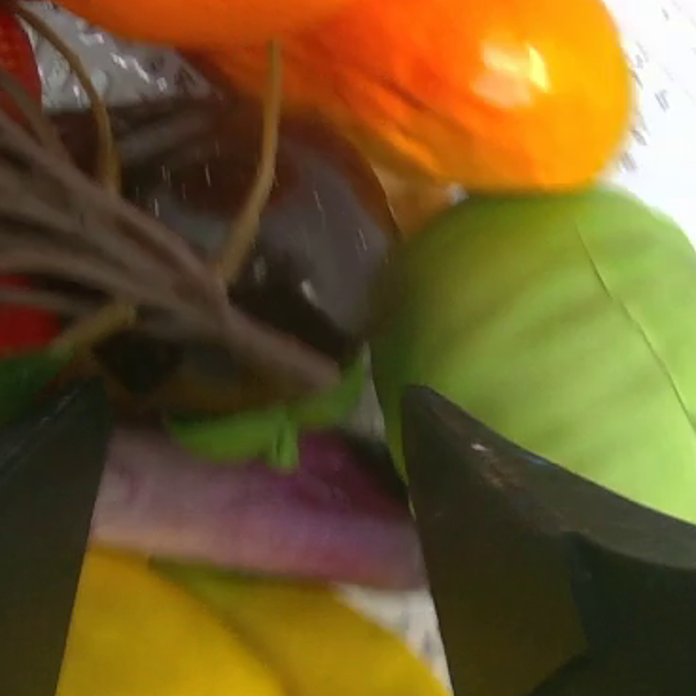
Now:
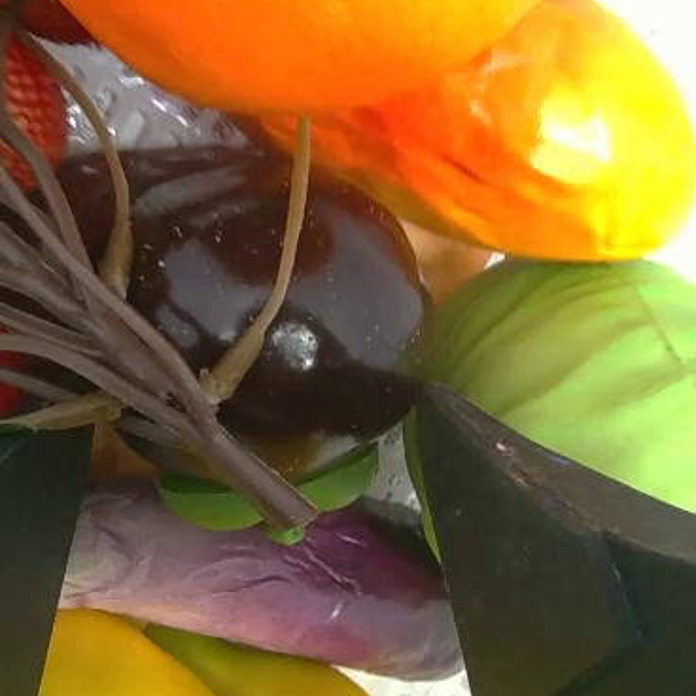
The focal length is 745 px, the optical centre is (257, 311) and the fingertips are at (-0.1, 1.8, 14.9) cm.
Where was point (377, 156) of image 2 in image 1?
[324, 85]
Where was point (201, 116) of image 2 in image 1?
[163, 70]
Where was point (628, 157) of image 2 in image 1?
[561, 86]
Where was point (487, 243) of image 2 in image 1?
[433, 172]
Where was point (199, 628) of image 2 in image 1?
[202, 554]
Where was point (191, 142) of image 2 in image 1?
[155, 97]
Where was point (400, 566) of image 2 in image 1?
[378, 490]
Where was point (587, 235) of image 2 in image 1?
[527, 165]
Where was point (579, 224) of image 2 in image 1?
[519, 153]
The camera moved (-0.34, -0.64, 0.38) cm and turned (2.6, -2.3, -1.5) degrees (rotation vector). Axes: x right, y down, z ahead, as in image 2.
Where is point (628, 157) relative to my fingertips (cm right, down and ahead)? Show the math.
In image 1: (561, 86)
Lens distortion: small
Without the rotation = (561, 86) rotated by (-2.6, 2.3, 1.5) degrees = (598, 127)
Parallax in x = 598 - 628 = -30 px
Pixels from centre = 598 - 257 = 341 px
Depth = (focal length × move right - pixels from centre × move ahead) / parallax = (745 × (-0.34) - 341 × 0.38) / (-30) = (-253.3 - 129.58) / (-30) = -382.88 / (-30) = 12.8 cm
Right of the camera = (x - centre x) × depth / focal length = (628 - 257) × 12.8 / 745 = 6.4 cm
Down from the camera = (y - centre y) × depth / focal length = (157 - 311) × 12.8 / 745 = -2.6 cm
Offset = (right, down, depth) - fingertips = (6.4, -2.6, 12.8) - (-0.1, 1.8, 14.9) = (6.5, -4.4, -2.1) cm
Between the fingers? no
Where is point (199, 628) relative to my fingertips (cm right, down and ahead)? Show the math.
In image 1: (202, 554)
Lens distortion: small
Without the rotation = (202, 554) rotated by (-2.6, 2.3, 1.5) degrees = (224, 590)
Parallax in y = 590 - 628 = -38 px
Pixels from centre = 590 - 311 = 279 px
Depth = (focal length × move down - pixels from centre × move ahead) / parallax = (745 × (-0.64) - 279 × 0.38) / (-38) = (-476.8 - 106.02) / (-38) = -582.82 / (-38) = 15.3 cm
Right of the camera = (x - centre x) × depth / focal length = (199 - 257) × 15.3 / 745 = -1.2 cm
Down from the camera = (y - centre y) × depth / focal length = (628 - 311) × 15.3 / 745 = 6.5 cm
Offset = (right, down, depth) - fingertips = (-1.2, 6.5, 15.3) - (-0.1, 1.8, 14.9) = (-1.1, 4.7, 0.4) cm
Between the fingers? no
